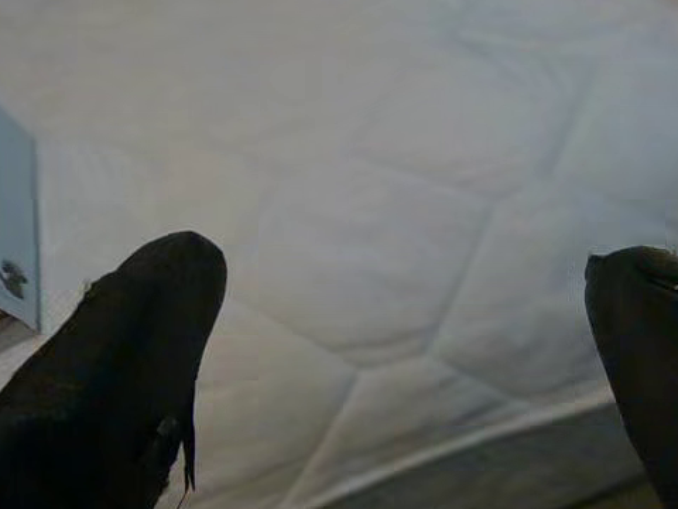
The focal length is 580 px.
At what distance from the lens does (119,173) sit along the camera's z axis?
0.39m

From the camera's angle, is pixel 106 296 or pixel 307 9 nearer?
pixel 106 296

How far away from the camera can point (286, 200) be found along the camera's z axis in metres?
0.33

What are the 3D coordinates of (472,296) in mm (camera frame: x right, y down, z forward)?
(66, 21, 286)

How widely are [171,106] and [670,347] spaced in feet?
1.30

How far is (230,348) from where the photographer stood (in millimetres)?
297

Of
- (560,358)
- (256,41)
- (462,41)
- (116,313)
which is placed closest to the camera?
(116,313)

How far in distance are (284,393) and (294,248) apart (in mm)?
75

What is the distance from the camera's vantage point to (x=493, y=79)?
0.33 m

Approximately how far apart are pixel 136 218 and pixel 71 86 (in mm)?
199

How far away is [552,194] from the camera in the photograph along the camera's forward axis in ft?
0.95

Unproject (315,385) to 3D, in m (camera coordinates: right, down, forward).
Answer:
(-0.012, 0.065, 0.290)

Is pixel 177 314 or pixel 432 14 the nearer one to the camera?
pixel 177 314

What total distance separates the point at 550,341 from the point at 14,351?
11.33 inches

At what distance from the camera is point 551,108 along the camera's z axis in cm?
30.7

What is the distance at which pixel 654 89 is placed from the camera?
0.973 ft

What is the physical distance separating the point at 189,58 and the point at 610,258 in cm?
41.6

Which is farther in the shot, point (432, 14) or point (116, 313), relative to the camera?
point (432, 14)

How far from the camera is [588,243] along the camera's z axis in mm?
282

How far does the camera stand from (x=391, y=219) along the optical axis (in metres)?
0.30

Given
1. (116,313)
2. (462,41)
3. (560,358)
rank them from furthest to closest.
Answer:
1. (462,41)
2. (560,358)
3. (116,313)

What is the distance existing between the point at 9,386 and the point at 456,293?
243 millimetres

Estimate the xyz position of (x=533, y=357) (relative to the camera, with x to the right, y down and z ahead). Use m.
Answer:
(0.098, 0.051, 0.291)
